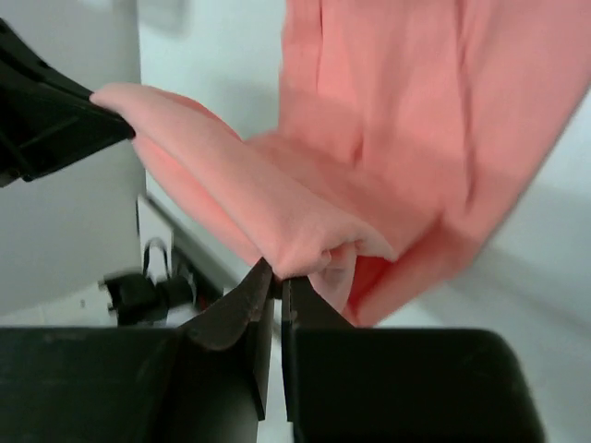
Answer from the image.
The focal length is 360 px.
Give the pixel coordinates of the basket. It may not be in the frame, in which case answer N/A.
N/A
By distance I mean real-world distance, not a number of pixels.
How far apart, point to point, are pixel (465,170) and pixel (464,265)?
6.7 centimeters.
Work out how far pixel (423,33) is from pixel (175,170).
18.7 centimeters.
